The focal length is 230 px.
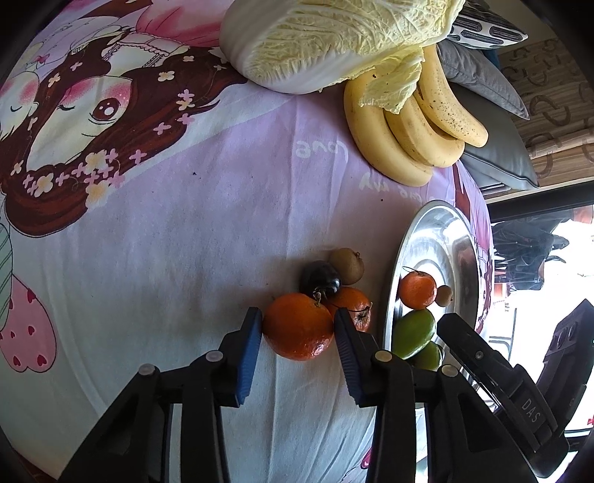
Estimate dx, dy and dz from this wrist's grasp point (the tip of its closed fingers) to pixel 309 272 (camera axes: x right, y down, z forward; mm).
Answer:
(9, -24, 10)

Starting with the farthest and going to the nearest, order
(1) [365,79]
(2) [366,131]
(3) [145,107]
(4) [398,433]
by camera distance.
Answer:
1. (2) [366,131]
2. (1) [365,79]
3. (3) [145,107]
4. (4) [398,433]

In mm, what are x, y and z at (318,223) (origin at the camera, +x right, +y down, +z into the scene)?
(16, -22, 159)

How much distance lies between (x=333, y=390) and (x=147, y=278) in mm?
150

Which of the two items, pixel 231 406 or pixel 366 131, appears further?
pixel 366 131

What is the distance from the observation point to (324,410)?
0.15 m

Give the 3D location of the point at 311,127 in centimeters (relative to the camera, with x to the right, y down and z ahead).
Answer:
(1.2, -10.3, 16.2)

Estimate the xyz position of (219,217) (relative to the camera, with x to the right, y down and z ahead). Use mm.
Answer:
(-44, -22, 125)

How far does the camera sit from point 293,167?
0.498ft

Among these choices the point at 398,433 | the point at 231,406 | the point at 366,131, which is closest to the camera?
the point at 398,433

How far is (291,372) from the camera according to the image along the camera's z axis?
138 mm

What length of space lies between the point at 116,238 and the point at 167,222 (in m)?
0.03

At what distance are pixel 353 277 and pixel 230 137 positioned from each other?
126 mm

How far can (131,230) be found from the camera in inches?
3.90

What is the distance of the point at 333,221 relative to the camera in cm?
16.6

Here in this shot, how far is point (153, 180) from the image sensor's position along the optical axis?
0.349ft

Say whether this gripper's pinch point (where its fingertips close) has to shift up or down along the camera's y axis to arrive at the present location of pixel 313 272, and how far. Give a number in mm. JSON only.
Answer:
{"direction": "up", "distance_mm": 24}

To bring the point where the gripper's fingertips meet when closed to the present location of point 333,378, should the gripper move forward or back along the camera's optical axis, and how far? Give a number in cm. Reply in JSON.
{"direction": "forward", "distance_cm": 2.3}

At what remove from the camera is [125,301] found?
9.4 cm

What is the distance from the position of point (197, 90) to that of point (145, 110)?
41 millimetres

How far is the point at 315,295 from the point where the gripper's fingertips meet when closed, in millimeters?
17

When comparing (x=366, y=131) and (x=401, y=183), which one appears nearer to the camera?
(x=366, y=131)

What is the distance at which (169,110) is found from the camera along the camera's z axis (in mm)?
111

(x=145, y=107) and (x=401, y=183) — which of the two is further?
(x=401, y=183)

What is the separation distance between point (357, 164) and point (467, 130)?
0.13 metres

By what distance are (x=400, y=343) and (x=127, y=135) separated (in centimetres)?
25.6

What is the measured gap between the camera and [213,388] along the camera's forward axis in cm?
6.2
